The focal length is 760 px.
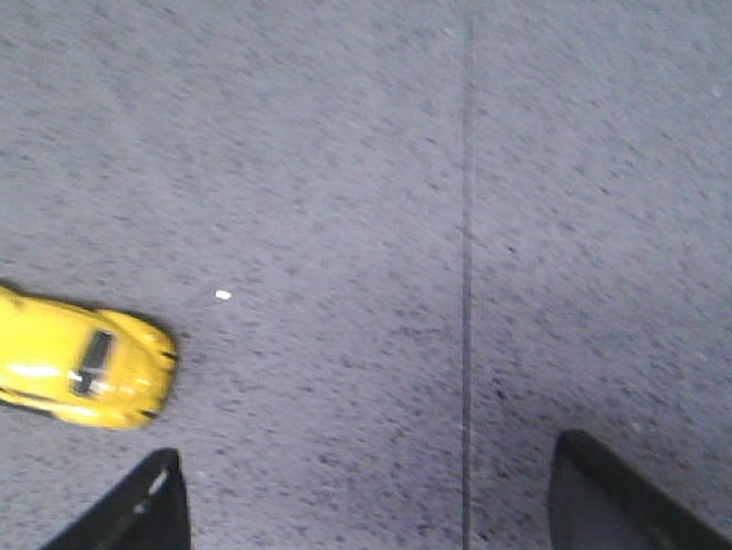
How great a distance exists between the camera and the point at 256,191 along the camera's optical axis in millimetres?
341

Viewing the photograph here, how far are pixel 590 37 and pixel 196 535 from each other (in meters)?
0.282

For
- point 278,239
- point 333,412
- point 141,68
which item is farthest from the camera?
point 141,68

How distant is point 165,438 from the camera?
12.15 inches

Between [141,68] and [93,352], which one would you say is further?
[141,68]

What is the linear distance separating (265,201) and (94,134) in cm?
8.7

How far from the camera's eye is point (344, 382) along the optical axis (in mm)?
313

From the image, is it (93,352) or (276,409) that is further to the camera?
(276,409)

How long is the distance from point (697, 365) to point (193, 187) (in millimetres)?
229

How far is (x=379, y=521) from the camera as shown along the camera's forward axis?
29.5 centimetres

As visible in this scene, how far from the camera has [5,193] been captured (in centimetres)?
34.4

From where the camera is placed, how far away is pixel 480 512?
0.296 metres

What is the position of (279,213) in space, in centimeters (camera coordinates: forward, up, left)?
(33.8, 2.7, 3.8)

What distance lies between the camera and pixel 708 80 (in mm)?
353

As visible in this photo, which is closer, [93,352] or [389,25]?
[93,352]

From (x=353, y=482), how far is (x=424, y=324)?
71 millimetres

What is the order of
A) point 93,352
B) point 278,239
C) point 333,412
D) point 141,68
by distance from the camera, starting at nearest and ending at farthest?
point 93,352 → point 333,412 → point 278,239 → point 141,68

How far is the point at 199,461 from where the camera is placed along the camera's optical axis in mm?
305

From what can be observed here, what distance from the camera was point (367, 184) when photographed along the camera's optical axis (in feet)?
1.120

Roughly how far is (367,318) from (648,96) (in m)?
0.165

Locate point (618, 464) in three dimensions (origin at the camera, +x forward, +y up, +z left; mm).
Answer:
(102, -25, -34)

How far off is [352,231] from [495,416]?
0.100m

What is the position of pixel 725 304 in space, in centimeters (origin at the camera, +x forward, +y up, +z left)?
(32.0, -1.2, -15.0)
